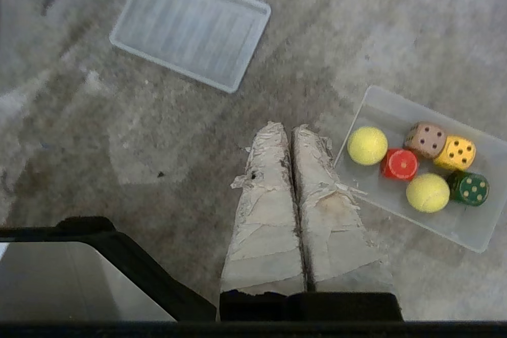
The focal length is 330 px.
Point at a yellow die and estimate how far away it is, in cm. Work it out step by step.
Position in the image: (455, 158)
Opposite edges: (449, 168), (464, 138)
Apparent span = √((464 − 449)² + (168 − 138)²) = 34 px
Actual span ≈ 5.5 cm
Distance from the camera = focal length × actual span ÷ apparent span = 330 × 5.5 ÷ 34 = 53.4 cm
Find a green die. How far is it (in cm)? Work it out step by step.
Position in the image: (468, 184)
Opposite edges: (464, 204), (470, 172)
Apparent span = √((470 − 464)² + (204 − 172)²) = 33 px
Actual span ≈ 5.2 cm
Distance from the camera = focal length × actual span ÷ apparent span = 330 × 5.2 ÷ 33 = 52.0 cm
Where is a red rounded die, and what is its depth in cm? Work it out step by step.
Position in the image: (398, 166)
Opposite edges: (382, 161), (417, 167)
Apparent span = √((417 − 382)² + (167 − 161)²) = 36 px
Actual span ≈ 5.8 cm
Distance from the camera = focal length × actual span ÷ apparent span = 330 × 5.8 ÷ 36 = 53.2 cm
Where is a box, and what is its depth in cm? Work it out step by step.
Position in the image: (464, 223)
Opposite edges: (404, 218), (448, 117)
Apparent span = √((448 − 404)² + (218 − 117)²) = 110 px
Actual span ≈ 18.5 cm
Distance from the camera = focal length × actual span ÷ apparent span = 330 × 18.5 ÷ 110 = 55.5 cm
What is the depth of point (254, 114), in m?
0.62
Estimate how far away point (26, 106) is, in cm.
64.9
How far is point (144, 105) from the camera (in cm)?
63.3
